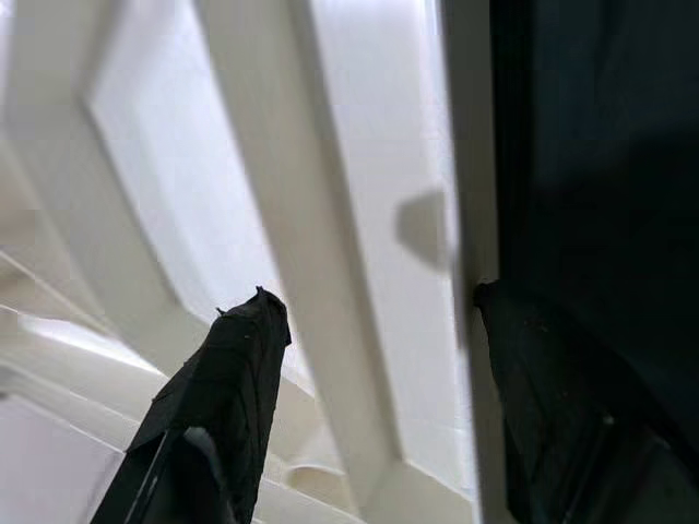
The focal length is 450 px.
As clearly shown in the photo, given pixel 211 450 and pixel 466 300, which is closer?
pixel 211 450

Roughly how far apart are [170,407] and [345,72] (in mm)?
90

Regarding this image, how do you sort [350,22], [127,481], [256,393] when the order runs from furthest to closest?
1. [350,22]
2. [256,393]
3. [127,481]

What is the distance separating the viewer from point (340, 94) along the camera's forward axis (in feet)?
0.388

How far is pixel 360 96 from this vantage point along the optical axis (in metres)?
0.116

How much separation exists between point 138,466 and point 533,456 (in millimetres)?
61

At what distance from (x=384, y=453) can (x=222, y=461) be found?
0.422ft

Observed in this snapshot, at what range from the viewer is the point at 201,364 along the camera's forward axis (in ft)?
0.236

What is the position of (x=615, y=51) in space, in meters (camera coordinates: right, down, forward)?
(0.062, -0.049, 0.103)

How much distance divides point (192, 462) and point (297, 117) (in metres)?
0.087

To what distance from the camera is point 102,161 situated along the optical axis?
0.576 feet

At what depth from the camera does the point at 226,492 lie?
0.066m

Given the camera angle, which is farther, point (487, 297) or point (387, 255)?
point (387, 255)

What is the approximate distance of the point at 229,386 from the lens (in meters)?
0.067

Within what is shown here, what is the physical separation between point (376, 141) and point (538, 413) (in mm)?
79

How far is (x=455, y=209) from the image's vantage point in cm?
9.1

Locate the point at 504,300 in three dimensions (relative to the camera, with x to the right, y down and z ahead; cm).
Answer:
(3.0, 0.8, 8.7)

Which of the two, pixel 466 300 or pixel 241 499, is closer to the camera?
pixel 241 499

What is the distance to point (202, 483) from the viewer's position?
6.2cm

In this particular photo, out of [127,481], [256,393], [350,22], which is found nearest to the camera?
[127,481]

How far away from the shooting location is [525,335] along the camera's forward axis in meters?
0.077

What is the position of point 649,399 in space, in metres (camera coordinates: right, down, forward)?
(0.041, 0.019, 0.060)
